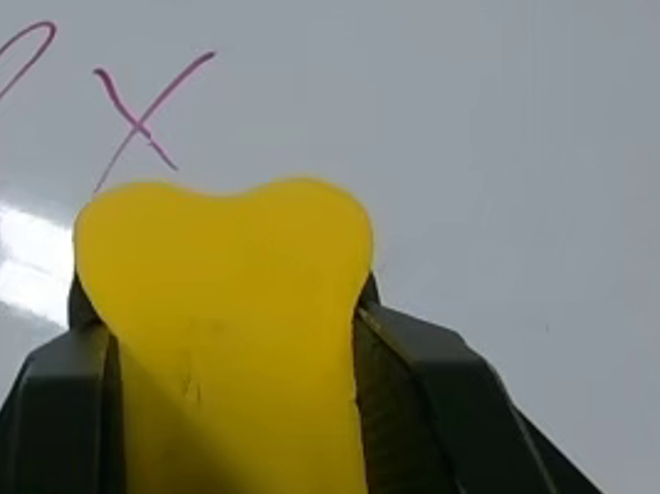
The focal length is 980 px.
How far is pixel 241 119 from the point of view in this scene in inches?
8.27

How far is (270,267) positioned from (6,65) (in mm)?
155

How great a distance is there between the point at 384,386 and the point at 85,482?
30 mm

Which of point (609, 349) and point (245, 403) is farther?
point (609, 349)

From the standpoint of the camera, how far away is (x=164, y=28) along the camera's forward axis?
8.83 inches

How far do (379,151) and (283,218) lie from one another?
98 millimetres

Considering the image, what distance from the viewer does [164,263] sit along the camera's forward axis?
99 millimetres

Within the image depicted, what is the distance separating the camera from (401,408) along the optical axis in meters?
0.08

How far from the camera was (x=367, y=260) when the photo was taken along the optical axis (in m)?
0.10

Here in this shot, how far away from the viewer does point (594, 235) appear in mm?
185

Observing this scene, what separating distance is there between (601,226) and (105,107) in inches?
4.24

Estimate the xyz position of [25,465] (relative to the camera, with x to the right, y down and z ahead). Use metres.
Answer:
(-0.022, 0.016, 0.068)

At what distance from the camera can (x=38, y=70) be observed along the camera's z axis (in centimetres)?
22.7

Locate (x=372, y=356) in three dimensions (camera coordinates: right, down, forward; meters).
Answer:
(0.004, 0.010, 0.092)

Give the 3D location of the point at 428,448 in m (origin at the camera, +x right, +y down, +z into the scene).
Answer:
(0.007, 0.015, 0.075)

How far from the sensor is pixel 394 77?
20.7 centimetres

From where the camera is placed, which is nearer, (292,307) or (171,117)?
(292,307)

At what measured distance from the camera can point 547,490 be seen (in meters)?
0.07

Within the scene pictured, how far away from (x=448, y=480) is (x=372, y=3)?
0.526ft

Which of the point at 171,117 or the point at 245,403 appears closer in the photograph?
the point at 245,403
